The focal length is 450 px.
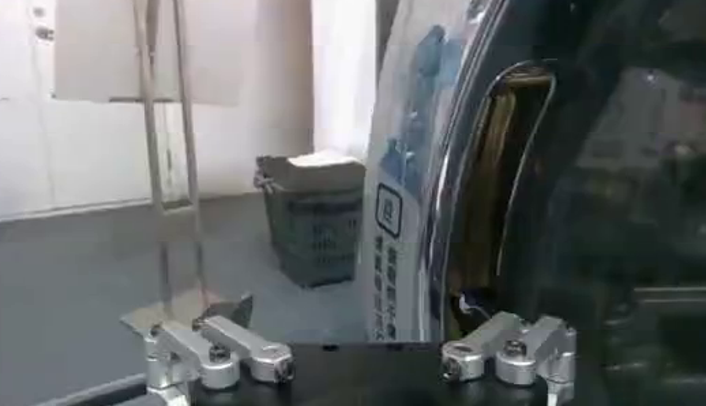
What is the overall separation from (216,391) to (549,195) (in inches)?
5.95

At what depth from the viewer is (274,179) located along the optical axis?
1566mm

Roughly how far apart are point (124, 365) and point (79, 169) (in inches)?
78.26

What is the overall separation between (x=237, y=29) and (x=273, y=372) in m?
1.422

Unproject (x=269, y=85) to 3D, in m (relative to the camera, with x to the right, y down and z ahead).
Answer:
(-0.571, -0.798, 2.974)

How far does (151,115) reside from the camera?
1197 millimetres

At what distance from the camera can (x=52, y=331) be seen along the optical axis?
50.28 inches

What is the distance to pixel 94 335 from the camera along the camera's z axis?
126.3 centimetres

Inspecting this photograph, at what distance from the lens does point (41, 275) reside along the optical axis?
1.716 m

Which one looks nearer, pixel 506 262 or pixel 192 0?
pixel 506 262

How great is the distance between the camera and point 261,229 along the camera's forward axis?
2.397 m

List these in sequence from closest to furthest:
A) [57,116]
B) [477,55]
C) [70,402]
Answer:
1. [477,55]
2. [70,402]
3. [57,116]

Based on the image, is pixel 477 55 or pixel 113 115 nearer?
pixel 477 55

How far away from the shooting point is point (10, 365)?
3.601 feet

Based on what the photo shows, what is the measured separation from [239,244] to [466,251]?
6.655 ft

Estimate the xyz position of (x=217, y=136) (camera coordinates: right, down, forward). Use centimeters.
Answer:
(-89.6, -43.5, 288.2)

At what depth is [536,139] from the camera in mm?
180

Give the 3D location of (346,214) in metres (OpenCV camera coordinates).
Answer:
(-0.025, 0.041, 1.605)

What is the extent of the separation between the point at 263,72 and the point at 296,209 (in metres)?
1.718

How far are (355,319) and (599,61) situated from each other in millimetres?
1298

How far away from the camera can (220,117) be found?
2864 mm

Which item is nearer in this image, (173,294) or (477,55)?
(477,55)

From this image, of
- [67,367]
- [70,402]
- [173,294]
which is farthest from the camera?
[173,294]
